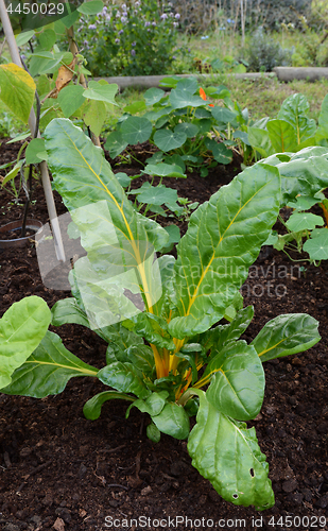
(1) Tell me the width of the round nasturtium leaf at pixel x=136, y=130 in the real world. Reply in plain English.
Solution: To fit around the round nasturtium leaf at pixel x=136, y=130, the fingers should spread 0.09 meters.
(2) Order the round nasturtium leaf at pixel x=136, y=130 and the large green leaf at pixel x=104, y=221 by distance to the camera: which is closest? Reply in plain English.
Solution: Looking at the round nasturtium leaf at pixel x=136, y=130 and the large green leaf at pixel x=104, y=221, what sits nearer the lens is the large green leaf.
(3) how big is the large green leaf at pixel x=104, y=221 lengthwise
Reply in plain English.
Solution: Judging from the image, the large green leaf at pixel x=104, y=221 is about 0.33 meters long.
